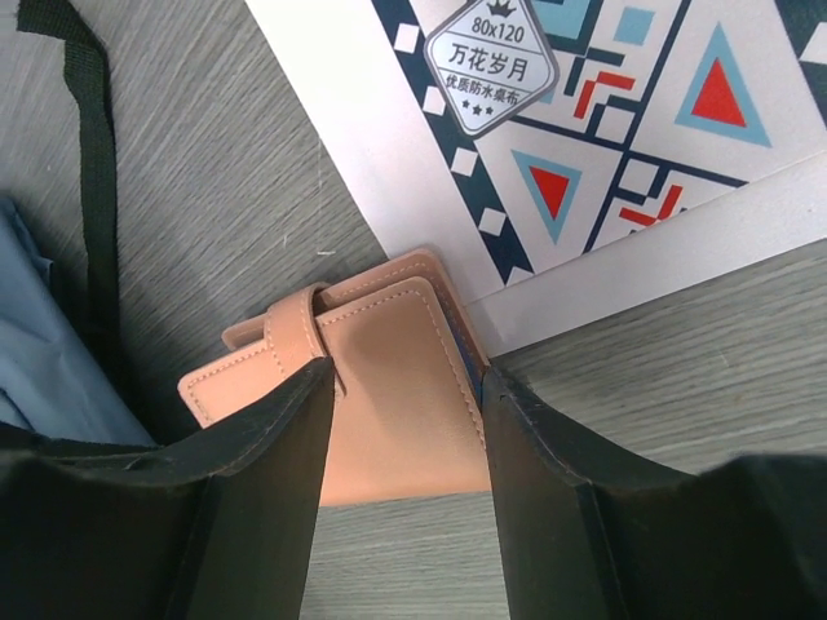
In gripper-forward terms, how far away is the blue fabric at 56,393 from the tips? 0.036 meters.
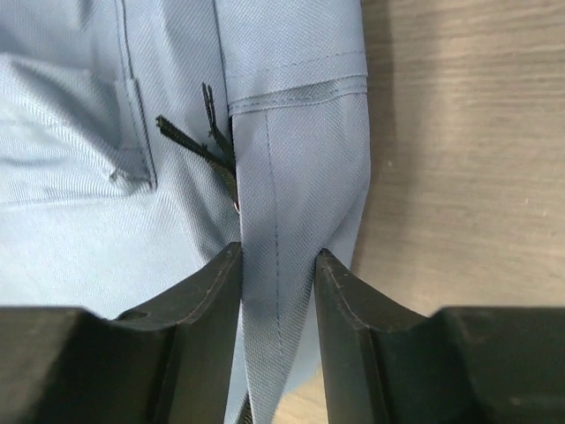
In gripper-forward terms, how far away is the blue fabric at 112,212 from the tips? 0.023 meters.
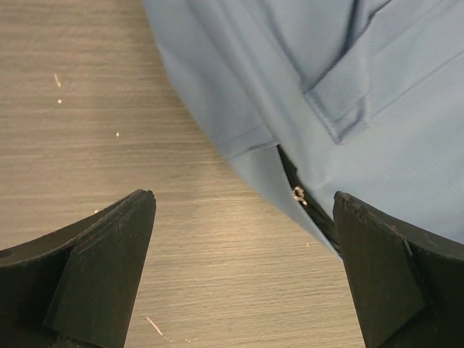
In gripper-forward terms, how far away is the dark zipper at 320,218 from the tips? 0.056 meters.
